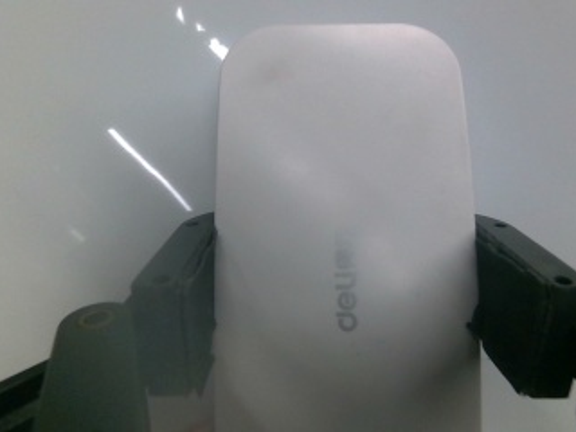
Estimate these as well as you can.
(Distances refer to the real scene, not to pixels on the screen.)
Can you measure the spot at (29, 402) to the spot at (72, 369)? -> approximately 0.6 inches
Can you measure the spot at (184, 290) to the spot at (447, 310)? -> approximately 2.2 inches
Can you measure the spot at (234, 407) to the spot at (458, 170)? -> approximately 2.9 inches
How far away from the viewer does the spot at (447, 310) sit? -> approximately 3.4 inches
